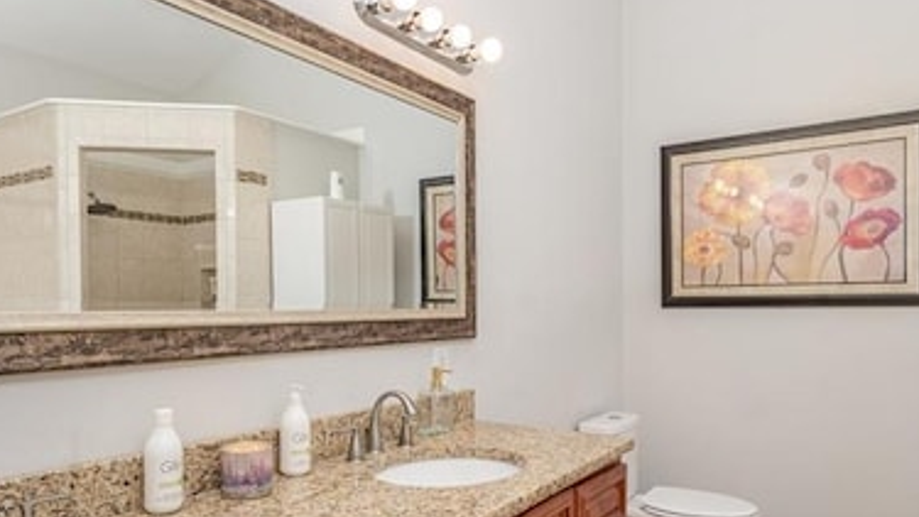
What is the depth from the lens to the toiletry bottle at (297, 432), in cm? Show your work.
Edges: (296, 387), (295, 477)
True size across the line of sight: about 19.3 cm
Apparent size = sqrt((296 - 295)^2 + (477 - 387)^2) = 90 px
Focal length: about 680 px
Depth = focal length * true size / apparent size = 680 * 19.3 / 90 = 145.8 cm
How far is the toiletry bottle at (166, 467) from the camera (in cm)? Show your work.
Edges: (163, 406), (163, 514)
True size across the line of sight: about 18.8 cm
Apparent size = 514 - 406 = 108 px
Depth = focal length * true size / apparent size = 680 * 18.8 / 108 = 118.4 cm
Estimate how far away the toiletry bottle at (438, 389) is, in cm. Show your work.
Edges: (439, 356), (439, 433)
True size across the line of sight: about 21.9 cm
Apparent size = 433 - 356 = 77 px
Depth = focal length * true size / apparent size = 680 * 21.9 / 77 = 193.4 cm
